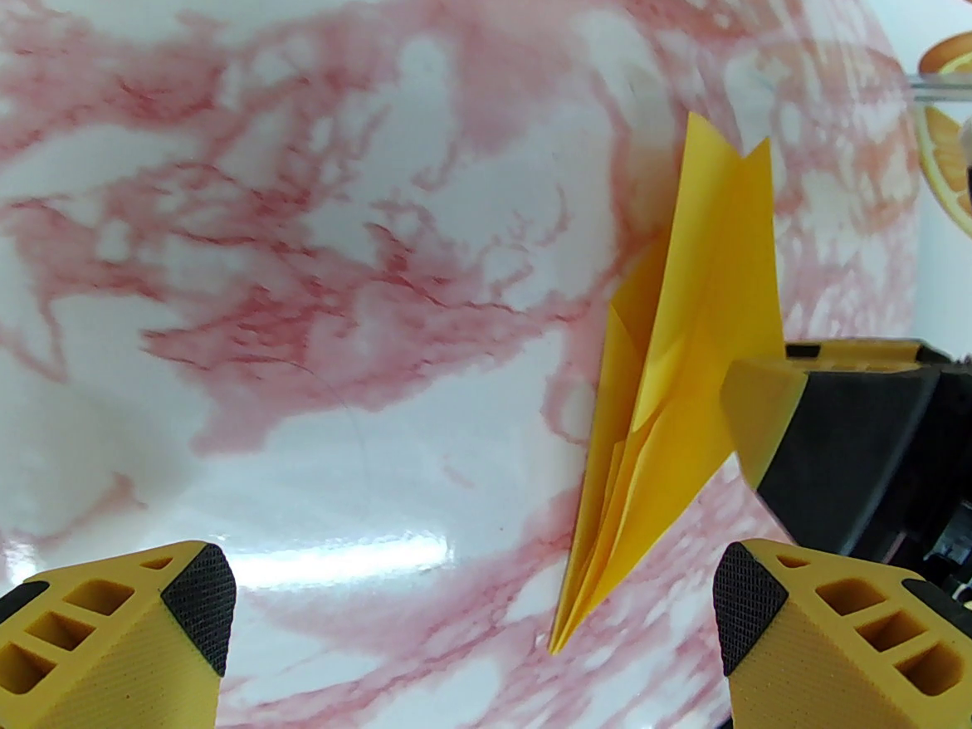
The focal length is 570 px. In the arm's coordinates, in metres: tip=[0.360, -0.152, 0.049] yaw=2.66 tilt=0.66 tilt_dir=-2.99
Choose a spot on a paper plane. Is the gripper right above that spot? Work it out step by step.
Paper plane: pixel (692, 326)
Spot straight below the gripper: (339, 480)
Offset right in the picture ~ 0.123 m
Offset up in the picture ~ 0.029 m
Picture right, in the arm's axes = (cos(yaw), sin(yaw)) = (cos(2.66), sin(2.66)) = (-0.886, 0.463)
Picture up, in the arm's axes = (-sin(yaw), cos(yaw)) = (-0.463, -0.886)
Move = offset right * picture right + offset up * picture up = 0.123 * (-0.886, 0.463) + 0.029 * (-0.463, -0.886) = (-0.122, 0.031) m
New position = tip + move = (0.360, -0.152) + (-0.122, 0.031) = (0.238, -0.121) m
Length of the move = sqrt((-0.122)**2 + 0.031**2) = 0.126 m
Lined up (within 0.02 m)? 0.126 >= 0.02, so no
